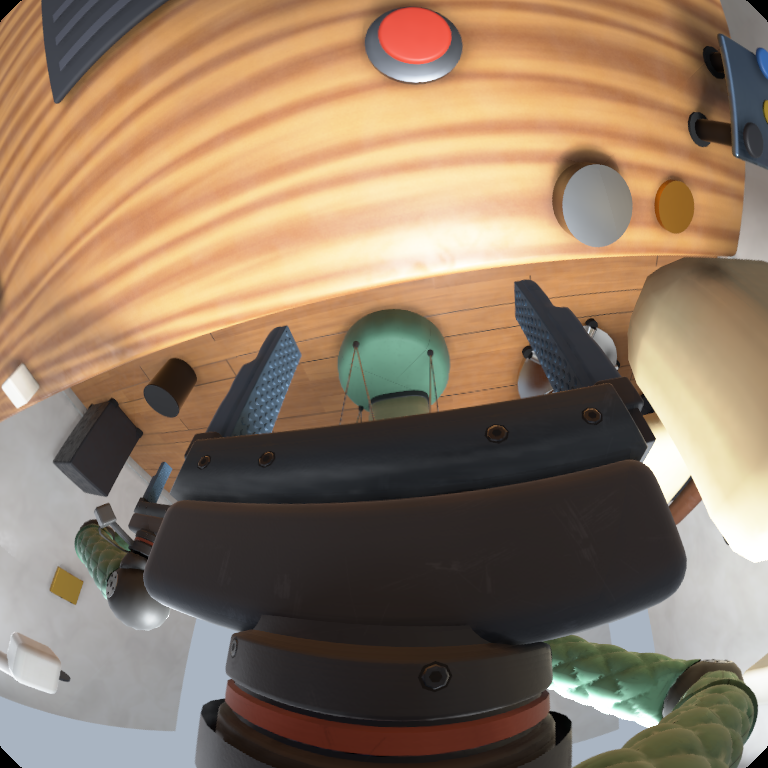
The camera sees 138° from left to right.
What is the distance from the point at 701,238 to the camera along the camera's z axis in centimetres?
26.6

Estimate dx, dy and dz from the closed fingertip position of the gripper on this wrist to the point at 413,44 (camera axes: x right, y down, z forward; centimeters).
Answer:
(1.8, -26.9, 1.5)

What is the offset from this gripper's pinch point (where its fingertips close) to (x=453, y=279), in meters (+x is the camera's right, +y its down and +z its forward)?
(0.296, -0.425, 1.167)

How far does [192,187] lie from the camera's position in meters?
0.29

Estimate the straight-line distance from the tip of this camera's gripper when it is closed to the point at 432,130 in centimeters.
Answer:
25.7

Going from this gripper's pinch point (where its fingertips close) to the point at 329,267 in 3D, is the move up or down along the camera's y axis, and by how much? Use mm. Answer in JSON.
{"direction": "up", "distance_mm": 110}

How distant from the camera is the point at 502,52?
0.594ft

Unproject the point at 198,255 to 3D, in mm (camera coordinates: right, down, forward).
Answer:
(-248, -171, 351)

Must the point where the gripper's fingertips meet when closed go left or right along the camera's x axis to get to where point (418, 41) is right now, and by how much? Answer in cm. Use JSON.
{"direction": "right", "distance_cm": 2.3}

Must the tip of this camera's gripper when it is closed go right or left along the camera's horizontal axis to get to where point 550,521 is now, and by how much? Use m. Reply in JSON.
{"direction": "right", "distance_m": 0.018}

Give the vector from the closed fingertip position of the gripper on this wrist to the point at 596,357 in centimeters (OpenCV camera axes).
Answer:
(5.8, 2.3, -6.7)

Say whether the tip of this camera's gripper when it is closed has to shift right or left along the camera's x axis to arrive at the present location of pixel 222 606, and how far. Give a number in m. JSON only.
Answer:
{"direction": "left", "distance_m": 0.037}

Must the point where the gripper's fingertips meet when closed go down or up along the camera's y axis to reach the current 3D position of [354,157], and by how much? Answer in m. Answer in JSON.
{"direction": "up", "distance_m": 0.209}

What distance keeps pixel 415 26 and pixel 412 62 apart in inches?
1.60

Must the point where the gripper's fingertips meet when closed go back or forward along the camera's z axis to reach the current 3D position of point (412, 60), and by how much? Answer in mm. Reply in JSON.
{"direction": "forward", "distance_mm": 28}

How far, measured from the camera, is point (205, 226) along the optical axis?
0.33m

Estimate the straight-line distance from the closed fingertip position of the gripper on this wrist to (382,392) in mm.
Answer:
1327

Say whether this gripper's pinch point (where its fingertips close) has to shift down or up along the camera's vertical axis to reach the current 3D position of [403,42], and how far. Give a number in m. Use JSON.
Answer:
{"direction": "up", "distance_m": 0.271}

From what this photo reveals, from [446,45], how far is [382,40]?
5.7cm

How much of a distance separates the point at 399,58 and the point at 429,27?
4.5 cm
